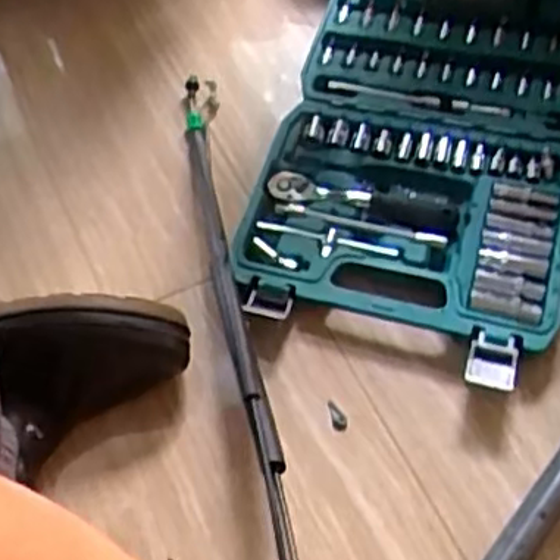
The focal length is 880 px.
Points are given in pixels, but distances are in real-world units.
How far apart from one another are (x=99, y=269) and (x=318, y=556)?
0.282m

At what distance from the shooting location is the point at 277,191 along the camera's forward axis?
730mm

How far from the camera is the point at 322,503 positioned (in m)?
0.604

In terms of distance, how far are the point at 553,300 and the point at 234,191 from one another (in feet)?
0.889

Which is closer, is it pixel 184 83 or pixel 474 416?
pixel 474 416

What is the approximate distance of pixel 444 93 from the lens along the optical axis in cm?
78.3

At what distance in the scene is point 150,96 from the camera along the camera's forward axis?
2.704 feet

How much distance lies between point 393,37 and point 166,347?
0.409 m

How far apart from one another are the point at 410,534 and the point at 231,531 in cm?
12.0

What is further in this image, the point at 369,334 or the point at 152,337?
the point at 369,334

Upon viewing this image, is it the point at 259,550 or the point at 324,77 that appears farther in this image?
the point at 324,77

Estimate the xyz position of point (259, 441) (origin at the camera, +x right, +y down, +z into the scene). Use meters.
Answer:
(-0.013, 0.104, 0.568)

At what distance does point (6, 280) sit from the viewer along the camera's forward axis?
713 mm

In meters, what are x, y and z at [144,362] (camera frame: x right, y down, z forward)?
(-0.094, 0.057, 0.607)

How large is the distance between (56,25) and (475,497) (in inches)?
24.48

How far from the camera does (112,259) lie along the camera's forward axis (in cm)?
71.5

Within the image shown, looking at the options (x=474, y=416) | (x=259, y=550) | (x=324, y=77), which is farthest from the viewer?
(x=324, y=77)

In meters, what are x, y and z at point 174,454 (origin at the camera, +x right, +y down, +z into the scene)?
(-0.076, 0.125, 0.628)

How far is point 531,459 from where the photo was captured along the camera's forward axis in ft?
2.023

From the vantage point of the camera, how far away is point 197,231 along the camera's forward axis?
2.383 feet

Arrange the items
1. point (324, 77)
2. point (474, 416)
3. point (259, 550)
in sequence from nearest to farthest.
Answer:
point (259, 550)
point (474, 416)
point (324, 77)

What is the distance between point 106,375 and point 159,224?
0.176 m

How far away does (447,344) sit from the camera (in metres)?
0.658
